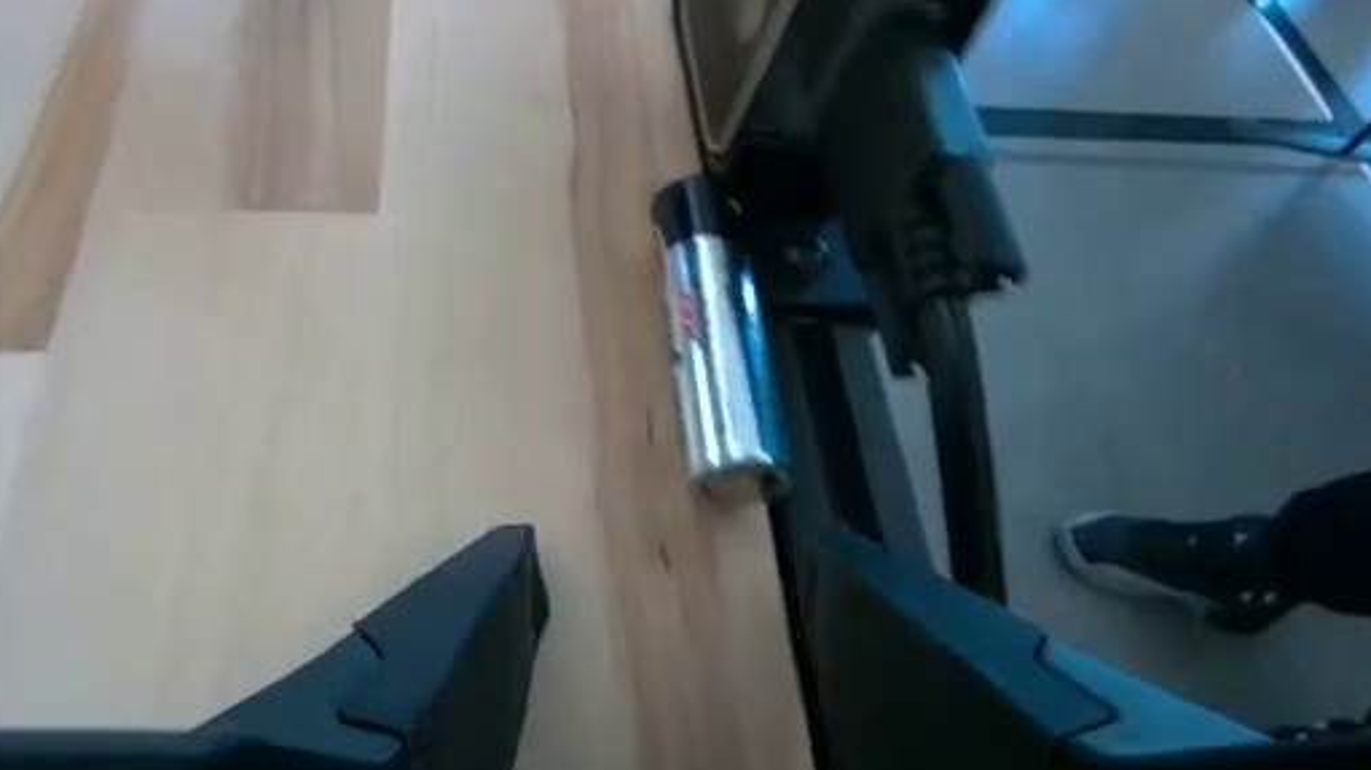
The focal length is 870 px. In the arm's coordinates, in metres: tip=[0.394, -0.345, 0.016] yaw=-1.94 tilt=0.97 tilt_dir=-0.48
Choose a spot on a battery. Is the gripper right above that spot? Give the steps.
Battery: pixel (723, 368)
Going straight down, the gripper lands at: (664, 584)
Error right in the image ≈ 0.004 m
Error up in the image ≈ 0.022 m
Image right, in the arm's axes = (cos(yaw), sin(yaw)) = (cos(-1.94), sin(-1.94)) = (-0.361, -0.933)
Image up, in the arm's axes = (-sin(yaw), cos(yaw)) = (0.933, -0.361)
Move = error right · image right + error up · image up = 0.004 · (-0.361, -0.933) + 0.022 · (0.933, -0.361) = (0.019, -0.012) m
New position = tip + move = (0.394, -0.345) + (0.019, -0.012) = (0.413, -0.357) m
Length of the move = √(0.019² + (-0.012)²) = 0.022 m
Lined up (within 0.02 m)? 0.022 ≥ 0.02, so no
